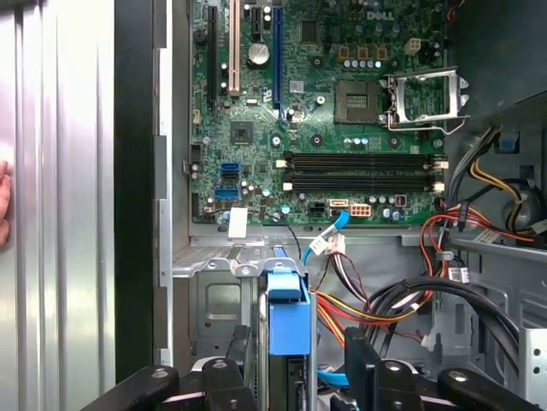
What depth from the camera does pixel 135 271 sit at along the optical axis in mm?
165

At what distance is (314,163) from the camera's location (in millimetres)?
320

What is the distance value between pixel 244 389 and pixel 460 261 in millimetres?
266

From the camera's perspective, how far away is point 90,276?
336 mm

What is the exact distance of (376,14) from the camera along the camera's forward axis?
0.32 meters

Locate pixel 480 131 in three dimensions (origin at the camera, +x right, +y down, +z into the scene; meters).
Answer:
(0.203, -0.077, 0.328)

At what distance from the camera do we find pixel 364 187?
1.057 feet

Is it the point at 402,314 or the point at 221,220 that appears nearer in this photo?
the point at 402,314

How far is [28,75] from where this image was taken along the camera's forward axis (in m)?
0.33

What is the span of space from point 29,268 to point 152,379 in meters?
0.31

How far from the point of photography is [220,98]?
32.1 cm

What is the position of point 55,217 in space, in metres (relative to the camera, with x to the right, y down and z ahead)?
(-0.217, 0.008, 0.334)

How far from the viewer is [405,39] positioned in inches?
12.80

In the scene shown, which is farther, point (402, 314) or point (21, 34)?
point (21, 34)

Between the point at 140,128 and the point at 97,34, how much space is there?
0.24 m

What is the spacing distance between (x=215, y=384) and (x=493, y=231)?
286 millimetres

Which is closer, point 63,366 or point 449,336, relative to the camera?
point 449,336

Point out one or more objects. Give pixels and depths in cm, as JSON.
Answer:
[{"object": "disk", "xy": [288, 343], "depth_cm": 17.2}]
